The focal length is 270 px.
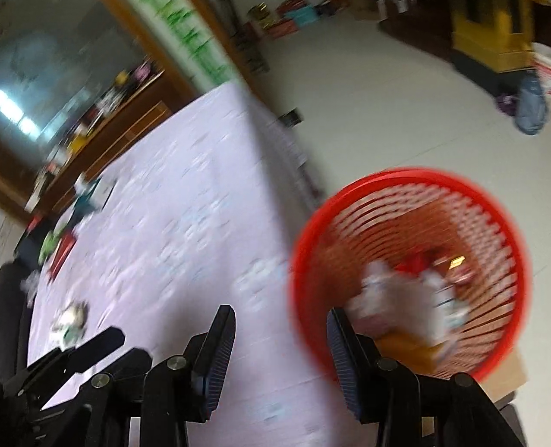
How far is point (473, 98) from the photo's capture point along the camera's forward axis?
1.206m

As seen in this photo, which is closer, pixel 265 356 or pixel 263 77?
pixel 265 356

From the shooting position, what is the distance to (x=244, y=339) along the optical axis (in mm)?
238

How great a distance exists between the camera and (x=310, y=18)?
311.8 cm

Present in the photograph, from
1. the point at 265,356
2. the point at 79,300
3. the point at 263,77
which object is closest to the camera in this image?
the point at 265,356

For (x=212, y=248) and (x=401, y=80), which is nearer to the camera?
(x=212, y=248)

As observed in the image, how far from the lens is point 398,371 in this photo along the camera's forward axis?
2.62 inches

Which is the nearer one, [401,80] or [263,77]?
[401,80]

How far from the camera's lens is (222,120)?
52.4 centimetres

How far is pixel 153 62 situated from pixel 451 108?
63.40 inches

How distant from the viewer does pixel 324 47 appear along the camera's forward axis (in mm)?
2373

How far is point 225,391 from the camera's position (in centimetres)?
21.5

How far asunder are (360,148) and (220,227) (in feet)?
4.015

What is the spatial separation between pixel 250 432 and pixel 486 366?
0.661 feet

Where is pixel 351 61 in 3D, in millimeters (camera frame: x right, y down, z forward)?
(663, -1452, 1968)

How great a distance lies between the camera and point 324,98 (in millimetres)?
1771

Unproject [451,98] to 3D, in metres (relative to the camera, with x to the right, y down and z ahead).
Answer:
(1.105, -0.822, 1.278)

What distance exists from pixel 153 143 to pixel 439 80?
1.845 m

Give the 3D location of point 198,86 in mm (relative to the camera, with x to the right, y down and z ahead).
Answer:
(-375, -676, 1139)

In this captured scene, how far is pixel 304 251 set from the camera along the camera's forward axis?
23.5 centimetres

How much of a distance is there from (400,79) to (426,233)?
1.848 m

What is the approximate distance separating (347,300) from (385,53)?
8.024 feet

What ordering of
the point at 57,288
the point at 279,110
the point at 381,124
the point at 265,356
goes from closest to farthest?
the point at 265,356 → the point at 57,288 → the point at 381,124 → the point at 279,110
